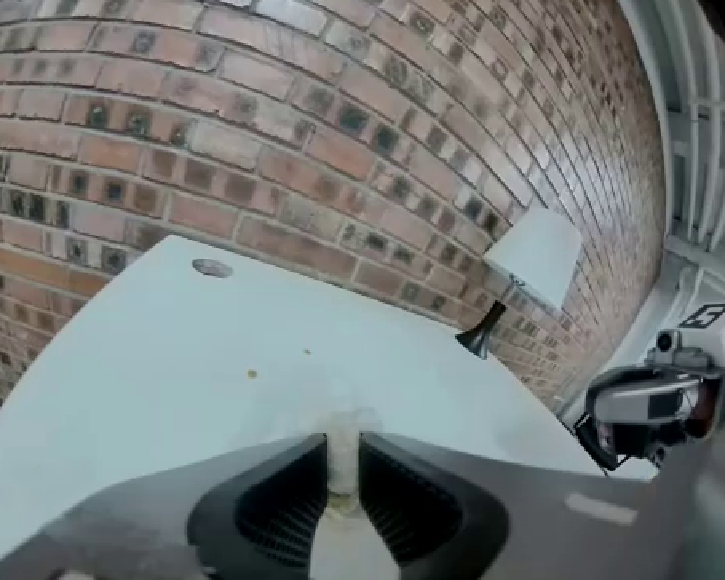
- Who's farther from the camera here, the small white tissue at (340, 438) or the white-shaded desk lamp at (529, 270)?
[a] the white-shaded desk lamp
[b] the small white tissue
- [a]
- Could you tell me how far apart the small white tissue at (340, 438) and the white-shaded desk lamp at (529, 270) really are?
[a] 0.29 metres
[b] 0.17 metres
[c] 0.50 metres
- [c]
- Give the depth of the spot at pixel (117, 235) relative to the camera.
[a] 0.51 metres
[b] 0.29 metres
[c] 0.10 metres
[d] 0.17 metres
- [b]
- From the camera, how far is the white table at (136, 390)?
[a] 0.23 metres
[b] 0.11 metres
[c] 0.50 metres
- [b]
- which one is more distant the spot at pixel (213, 218) or the spot at pixel (401, 374)
[a] the spot at pixel (401, 374)
[b] the spot at pixel (213, 218)
- [b]
